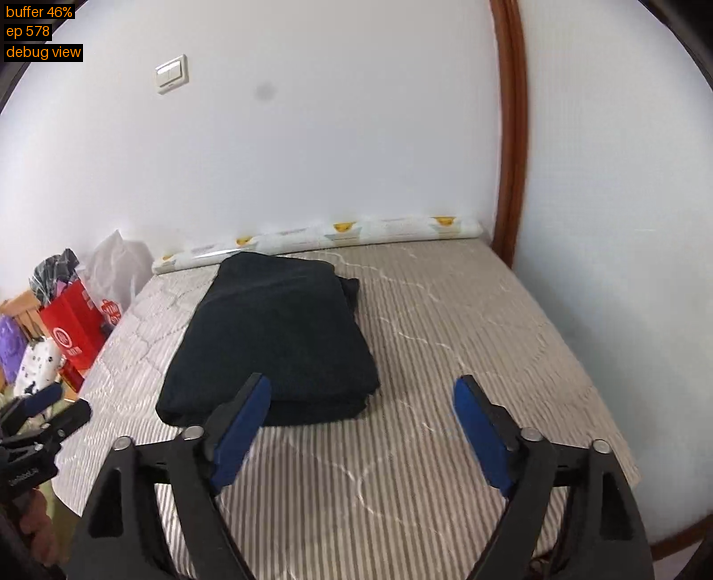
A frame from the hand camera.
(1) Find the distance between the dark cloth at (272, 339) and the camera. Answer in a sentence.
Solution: That's 32.0 centimetres.
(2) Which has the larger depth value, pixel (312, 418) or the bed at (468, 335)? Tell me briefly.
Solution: Looks like the bed at (468, 335).
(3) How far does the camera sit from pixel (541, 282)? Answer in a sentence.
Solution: It's roughly 54.1 centimetres from the lens.
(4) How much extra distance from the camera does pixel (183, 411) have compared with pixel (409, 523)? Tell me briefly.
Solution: Roughly 4.5 centimetres farther from the camera.
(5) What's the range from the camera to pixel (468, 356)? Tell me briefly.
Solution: Around 37.3 centimetres.
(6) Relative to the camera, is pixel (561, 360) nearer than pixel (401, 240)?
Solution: Yes
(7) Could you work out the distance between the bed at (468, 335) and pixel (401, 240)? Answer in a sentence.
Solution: My estimate is 30.7 centimetres.
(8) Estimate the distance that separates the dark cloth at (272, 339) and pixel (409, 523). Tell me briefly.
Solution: 25.8 centimetres
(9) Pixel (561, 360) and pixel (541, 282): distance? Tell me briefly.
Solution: 26.1 centimetres
